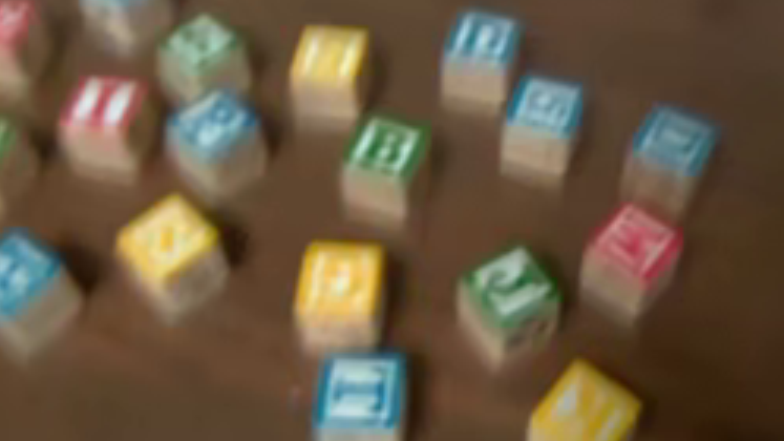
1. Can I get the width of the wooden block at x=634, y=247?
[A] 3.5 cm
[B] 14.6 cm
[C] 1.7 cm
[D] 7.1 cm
[A] 3.5 cm
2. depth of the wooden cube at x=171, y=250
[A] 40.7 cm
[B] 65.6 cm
[A] 40.7 cm
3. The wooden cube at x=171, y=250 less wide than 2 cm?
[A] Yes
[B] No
[B] No
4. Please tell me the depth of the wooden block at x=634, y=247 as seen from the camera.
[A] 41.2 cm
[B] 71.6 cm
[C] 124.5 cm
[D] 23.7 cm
[A] 41.2 cm
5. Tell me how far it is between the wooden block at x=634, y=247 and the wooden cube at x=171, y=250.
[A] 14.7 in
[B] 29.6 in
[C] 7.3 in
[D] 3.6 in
[C] 7.3 in
